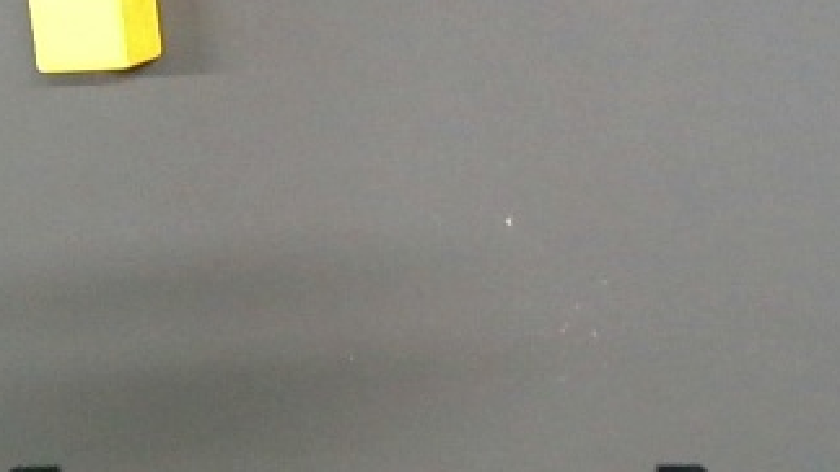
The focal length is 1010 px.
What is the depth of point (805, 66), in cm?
56.1
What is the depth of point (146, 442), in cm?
61.0
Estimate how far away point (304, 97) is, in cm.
56.9
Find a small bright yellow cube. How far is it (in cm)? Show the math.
Pixel: (92, 14)
Opposite edges: (33, 27), (157, 13)
Span in pixels = √((157 − 33)² + (27 − 13)²) = 125 px
True span ≈ 6.6 cm
Depth = focal length × true span ÷ span in pixels = 1010 × 6.6 ÷ 125 = 53.3 cm
